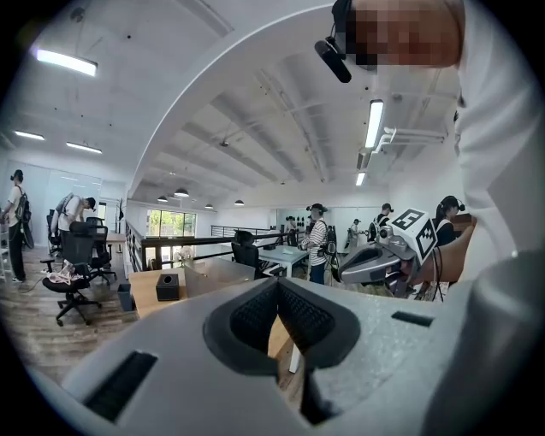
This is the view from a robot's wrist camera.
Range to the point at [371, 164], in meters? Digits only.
3.56

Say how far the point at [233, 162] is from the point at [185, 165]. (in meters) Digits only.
2.03

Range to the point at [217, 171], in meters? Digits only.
5.07

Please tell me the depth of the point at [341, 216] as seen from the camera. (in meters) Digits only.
5.33

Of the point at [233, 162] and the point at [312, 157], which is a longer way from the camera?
point at [233, 162]

